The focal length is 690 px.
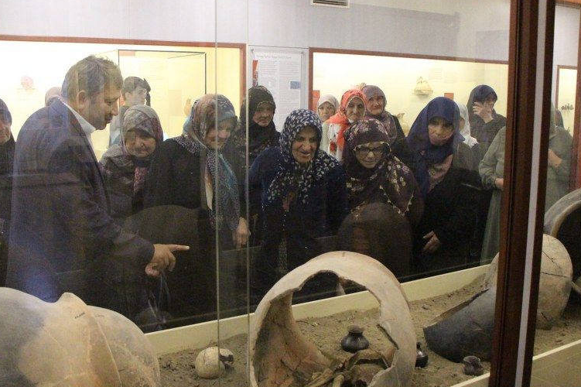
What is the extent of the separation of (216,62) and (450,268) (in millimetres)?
1494

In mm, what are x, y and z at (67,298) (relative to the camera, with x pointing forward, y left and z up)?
(1660, 539, -254)

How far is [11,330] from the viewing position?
63.2 inches

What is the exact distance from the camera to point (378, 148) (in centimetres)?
255

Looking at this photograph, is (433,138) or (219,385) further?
(433,138)

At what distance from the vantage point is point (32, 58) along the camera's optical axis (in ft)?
4.98

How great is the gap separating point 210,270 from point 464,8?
1484 millimetres

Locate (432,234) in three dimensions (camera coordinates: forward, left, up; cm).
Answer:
(283, -58, -17)

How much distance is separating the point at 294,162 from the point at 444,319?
1.13 metres

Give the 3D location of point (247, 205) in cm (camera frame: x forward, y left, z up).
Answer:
(208, 13, -4)

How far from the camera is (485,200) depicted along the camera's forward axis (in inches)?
110

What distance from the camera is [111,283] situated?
5.63ft

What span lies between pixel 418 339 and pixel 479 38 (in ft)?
4.15

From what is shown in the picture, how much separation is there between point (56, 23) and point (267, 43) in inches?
27.0

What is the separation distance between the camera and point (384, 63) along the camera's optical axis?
2.49 m

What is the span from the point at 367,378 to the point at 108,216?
4.69 feet

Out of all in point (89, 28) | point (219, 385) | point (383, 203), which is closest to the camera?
point (89, 28)

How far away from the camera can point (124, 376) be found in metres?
1.83

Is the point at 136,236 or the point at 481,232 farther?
the point at 481,232

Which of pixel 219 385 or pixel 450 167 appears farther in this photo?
pixel 450 167

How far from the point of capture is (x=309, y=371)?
2.78 meters

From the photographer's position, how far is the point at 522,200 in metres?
2.64

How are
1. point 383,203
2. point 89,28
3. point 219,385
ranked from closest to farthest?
point 89,28 < point 219,385 < point 383,203
